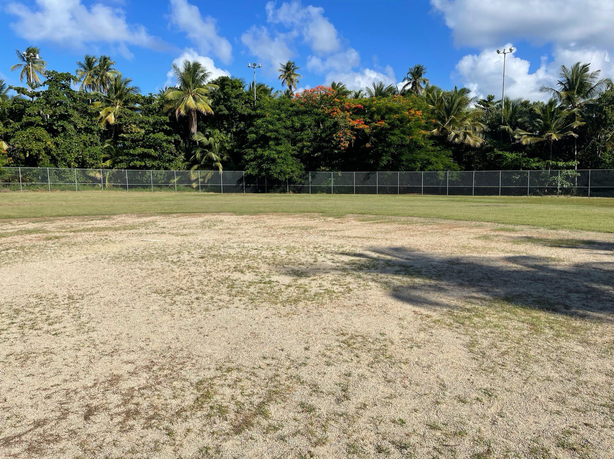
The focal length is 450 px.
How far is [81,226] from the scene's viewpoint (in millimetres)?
11672

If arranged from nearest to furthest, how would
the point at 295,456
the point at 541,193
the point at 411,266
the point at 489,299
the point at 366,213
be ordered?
the point at 295,456
the point at 489,299
the point at 411,266
the point at 366,213
the point at 541,193

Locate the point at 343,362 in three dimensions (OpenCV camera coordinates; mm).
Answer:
(254, 922, 3109)

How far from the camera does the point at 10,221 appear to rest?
1304cm

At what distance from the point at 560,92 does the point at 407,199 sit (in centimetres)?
2109

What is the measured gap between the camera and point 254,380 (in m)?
2.85

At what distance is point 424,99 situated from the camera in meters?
40.7

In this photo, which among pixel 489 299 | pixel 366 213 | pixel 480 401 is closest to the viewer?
pixel 480 401

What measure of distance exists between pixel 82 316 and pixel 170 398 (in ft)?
6.42

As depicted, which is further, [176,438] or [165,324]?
[165,324]

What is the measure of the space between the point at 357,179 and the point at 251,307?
33146 mm

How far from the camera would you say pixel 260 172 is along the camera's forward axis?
36656 millimetres

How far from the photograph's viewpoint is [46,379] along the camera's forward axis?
9.32 ft

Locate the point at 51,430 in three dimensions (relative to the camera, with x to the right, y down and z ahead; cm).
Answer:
(-131, 103, 229)

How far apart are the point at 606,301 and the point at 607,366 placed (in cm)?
188

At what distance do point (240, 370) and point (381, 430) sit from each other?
1.08 metres

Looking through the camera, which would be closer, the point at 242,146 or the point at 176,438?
the point at 176,438

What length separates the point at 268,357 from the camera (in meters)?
3.20

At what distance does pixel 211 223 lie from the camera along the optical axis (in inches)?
495

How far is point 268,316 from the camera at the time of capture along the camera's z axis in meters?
4.10

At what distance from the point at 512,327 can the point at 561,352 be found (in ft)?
1.77

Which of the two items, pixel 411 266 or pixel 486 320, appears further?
pixel 411 266

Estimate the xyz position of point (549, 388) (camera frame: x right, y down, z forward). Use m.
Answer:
(1.45, 0.95, 2.69)
